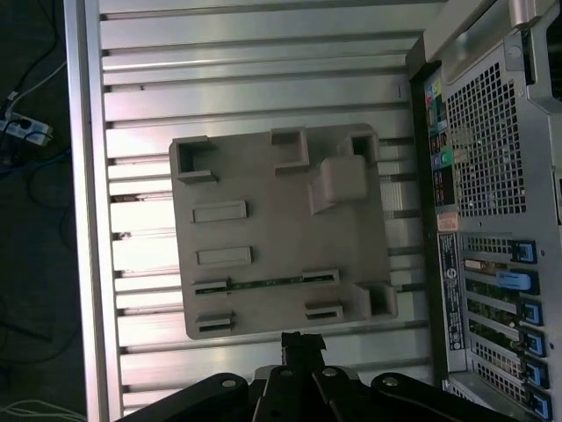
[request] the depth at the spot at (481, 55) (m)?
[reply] 0.273
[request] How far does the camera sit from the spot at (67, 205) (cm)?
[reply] 115.7
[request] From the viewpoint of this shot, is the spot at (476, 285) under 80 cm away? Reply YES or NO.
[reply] YES
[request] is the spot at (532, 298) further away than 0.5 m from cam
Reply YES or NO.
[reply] NO
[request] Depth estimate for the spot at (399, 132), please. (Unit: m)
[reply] 0.377
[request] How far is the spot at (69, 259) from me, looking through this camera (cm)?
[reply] 115.1
